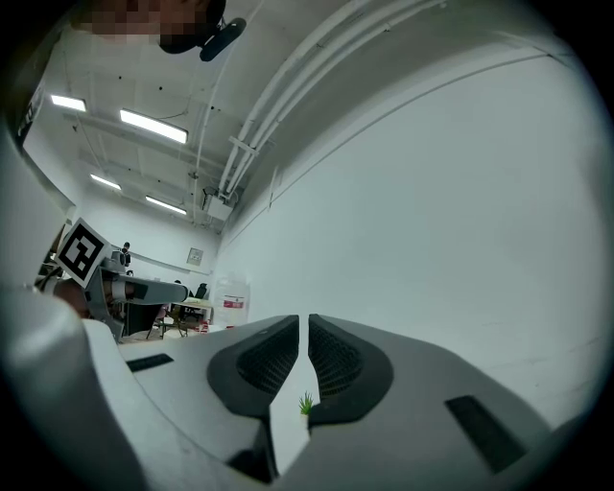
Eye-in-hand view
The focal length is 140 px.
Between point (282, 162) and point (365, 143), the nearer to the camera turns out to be point (365, 143).
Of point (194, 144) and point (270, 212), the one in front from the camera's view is point (270, 212).
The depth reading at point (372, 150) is 0.6 meters.
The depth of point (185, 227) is 4.4 meters.
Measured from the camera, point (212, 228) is 5.0 meters away.
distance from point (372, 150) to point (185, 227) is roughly 6.0 meters
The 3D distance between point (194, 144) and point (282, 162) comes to 2.2 meters.
